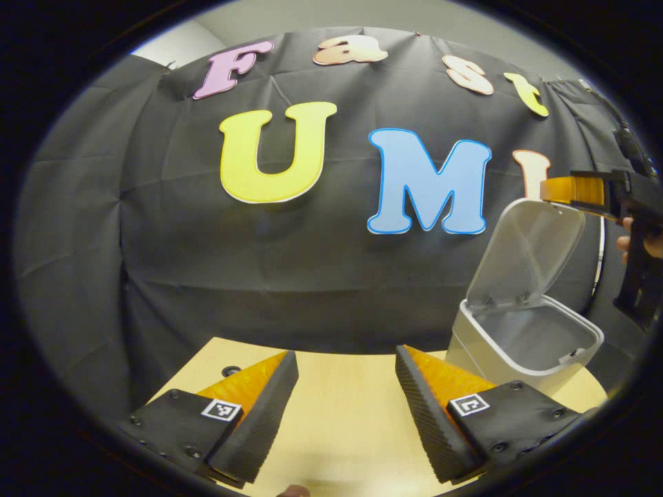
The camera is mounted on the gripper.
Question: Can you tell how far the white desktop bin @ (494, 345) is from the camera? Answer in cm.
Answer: Roughly 18.3cm

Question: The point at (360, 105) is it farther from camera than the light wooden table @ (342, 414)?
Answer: Yes

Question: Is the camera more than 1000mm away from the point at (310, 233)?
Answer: No

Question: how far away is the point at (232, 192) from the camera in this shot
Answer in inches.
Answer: Roughly 23.0in

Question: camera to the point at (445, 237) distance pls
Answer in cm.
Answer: Roughly 56.5cm

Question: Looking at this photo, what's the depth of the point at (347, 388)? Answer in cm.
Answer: Roughly 42.2cm

